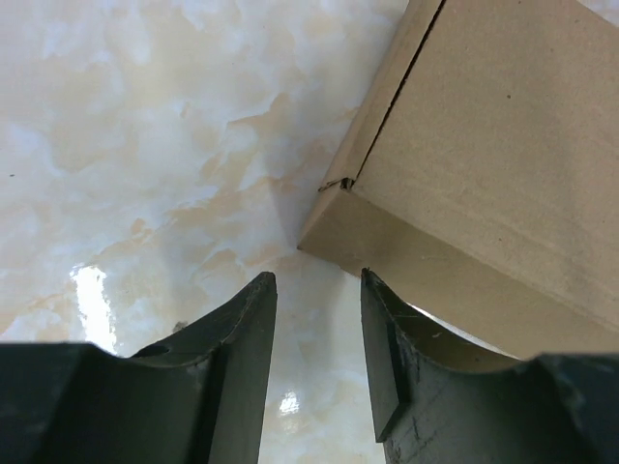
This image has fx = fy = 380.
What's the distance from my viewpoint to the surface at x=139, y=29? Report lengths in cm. 15.3 centimetres
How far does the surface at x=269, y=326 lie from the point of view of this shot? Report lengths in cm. 13.0 centimetres
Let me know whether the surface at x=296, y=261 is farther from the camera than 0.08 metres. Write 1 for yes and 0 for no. 1
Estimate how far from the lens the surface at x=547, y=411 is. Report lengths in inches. 1.3 inches
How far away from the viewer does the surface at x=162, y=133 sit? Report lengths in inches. 6.1 inches
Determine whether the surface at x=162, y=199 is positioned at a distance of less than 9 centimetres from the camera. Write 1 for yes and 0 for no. 0
